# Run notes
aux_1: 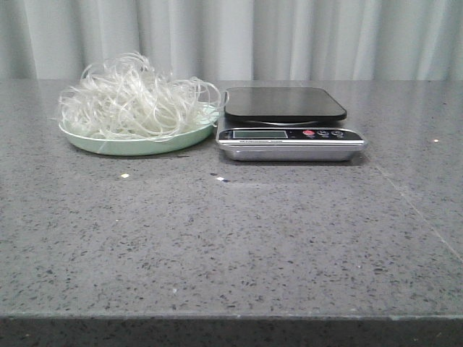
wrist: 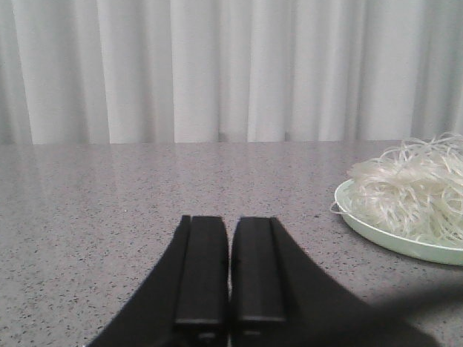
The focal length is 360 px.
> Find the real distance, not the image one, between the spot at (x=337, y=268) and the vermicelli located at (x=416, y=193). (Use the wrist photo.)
Approx. 10.0 cm
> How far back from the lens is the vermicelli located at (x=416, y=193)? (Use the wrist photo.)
Approx. 32.4 cm
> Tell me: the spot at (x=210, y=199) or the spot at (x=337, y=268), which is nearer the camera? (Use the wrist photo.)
The spot at (x=337, y=268)
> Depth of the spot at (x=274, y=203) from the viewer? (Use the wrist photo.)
Approx. 43.1 cm
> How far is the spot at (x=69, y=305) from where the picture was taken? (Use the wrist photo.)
Approx. 26.6 cm
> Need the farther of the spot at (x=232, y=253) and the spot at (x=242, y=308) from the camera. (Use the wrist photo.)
The spot at (x=232, y=253)
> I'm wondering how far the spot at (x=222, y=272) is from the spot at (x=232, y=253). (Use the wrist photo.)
Approx. 1.6 cm
